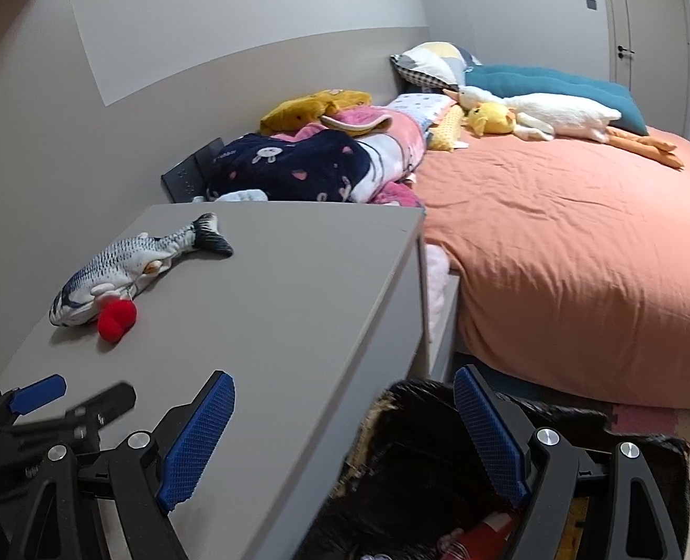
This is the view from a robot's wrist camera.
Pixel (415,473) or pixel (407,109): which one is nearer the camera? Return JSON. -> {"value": "pixel (415,473)"}
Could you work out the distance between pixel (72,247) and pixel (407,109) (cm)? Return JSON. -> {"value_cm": 124.1}
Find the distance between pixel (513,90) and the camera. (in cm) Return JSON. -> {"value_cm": 122.2}
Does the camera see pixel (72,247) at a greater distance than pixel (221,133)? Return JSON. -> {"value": false}
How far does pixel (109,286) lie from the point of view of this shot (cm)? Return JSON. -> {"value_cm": 26.8}
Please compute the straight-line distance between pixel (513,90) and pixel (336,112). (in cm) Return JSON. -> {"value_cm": 115.4}
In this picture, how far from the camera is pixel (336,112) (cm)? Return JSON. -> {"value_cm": 67.5}
